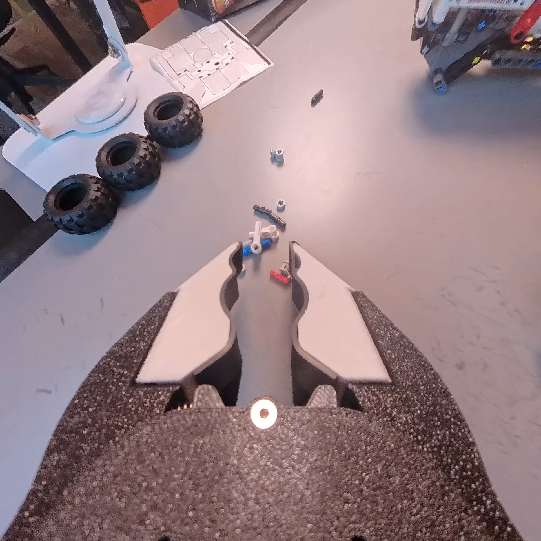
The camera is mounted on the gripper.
The estimated depth of the spot at (x=425, y=315) from the camera is 15 cm.
The image puts the spot at (x=516, y=457) at a depth of 12 cm.
In this image, the depth of the spot at (x=179, y=135) is roughly 22 cm.
In this image, the depth of the spot at (x=84, y=205) is roughly 19 cm.
